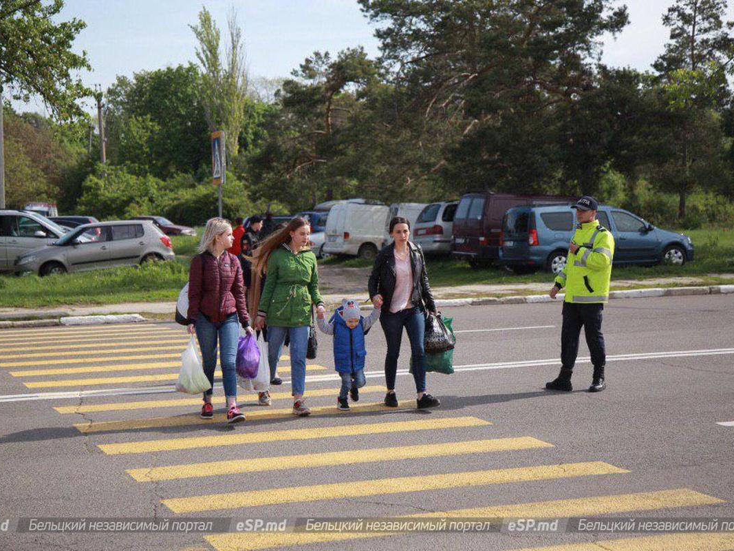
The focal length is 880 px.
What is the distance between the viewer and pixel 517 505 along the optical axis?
547 centimetres

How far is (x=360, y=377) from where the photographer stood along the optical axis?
27.5 ft

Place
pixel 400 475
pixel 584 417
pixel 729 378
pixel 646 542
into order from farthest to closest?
1. pixel 729 378
2. pixel 584 417
3. pixel 400 475
4. pixel 646 542

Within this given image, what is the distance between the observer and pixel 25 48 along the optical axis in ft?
70.4

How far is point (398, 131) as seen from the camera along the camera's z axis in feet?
109

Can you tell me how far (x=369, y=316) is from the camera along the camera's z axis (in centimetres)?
866

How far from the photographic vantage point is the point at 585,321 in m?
9.27

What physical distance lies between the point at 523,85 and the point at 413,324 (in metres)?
23.1

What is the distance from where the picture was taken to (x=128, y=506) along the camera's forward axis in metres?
5.45

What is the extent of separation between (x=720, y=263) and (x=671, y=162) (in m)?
12.3

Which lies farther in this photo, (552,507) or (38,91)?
(38,91)

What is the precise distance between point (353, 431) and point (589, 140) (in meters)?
22.3

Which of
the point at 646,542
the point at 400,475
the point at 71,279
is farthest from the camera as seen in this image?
the point at 71,279

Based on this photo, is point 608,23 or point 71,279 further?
point 608,23

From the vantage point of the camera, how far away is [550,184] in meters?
29.4

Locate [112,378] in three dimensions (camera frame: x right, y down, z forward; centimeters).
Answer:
(-294, 119, 1011)

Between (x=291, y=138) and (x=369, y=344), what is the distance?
3262 centimetres

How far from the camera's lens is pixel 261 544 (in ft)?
15.9

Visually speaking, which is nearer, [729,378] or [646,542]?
[646,542]

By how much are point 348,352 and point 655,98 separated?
21938 millimetres

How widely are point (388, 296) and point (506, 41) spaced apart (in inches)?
911

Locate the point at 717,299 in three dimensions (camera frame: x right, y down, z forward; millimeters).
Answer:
(7287, 508, 18262)

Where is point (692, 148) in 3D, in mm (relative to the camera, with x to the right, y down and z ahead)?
(12452, -4857, 33574)
